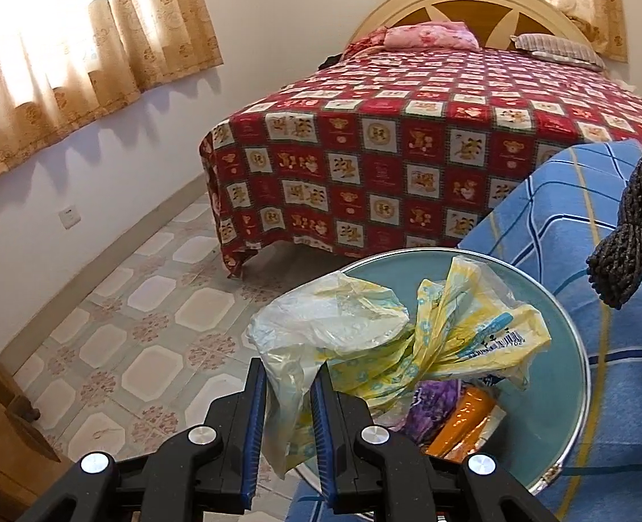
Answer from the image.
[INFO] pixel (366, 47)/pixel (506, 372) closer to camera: pixel (506, 372)
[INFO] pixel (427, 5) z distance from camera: 193 cm
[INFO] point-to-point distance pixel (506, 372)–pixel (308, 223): 89 cm
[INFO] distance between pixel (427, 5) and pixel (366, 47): 68 cm
